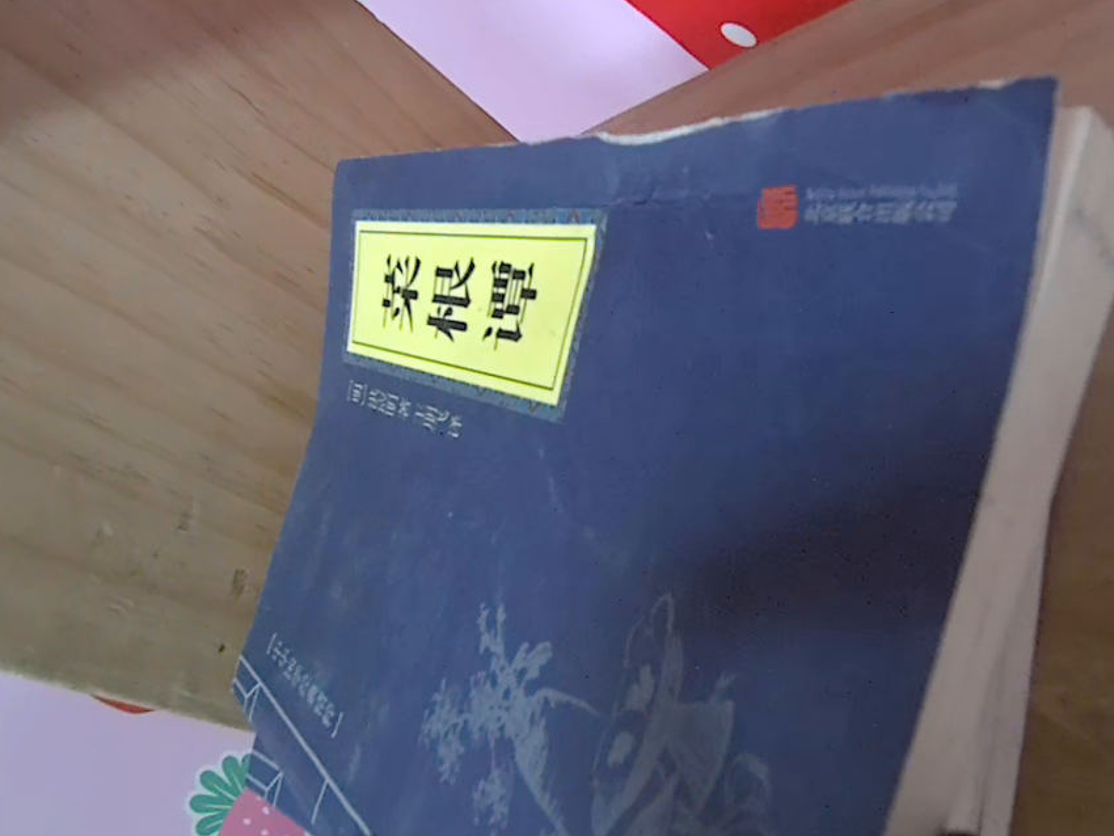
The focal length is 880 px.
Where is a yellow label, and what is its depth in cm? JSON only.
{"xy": [468, 295], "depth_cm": 18.1}
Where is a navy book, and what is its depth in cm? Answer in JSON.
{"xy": [590, 661], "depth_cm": 13.3}
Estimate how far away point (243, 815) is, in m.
0.619
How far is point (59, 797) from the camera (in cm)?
54.1
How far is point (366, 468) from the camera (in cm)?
20.1
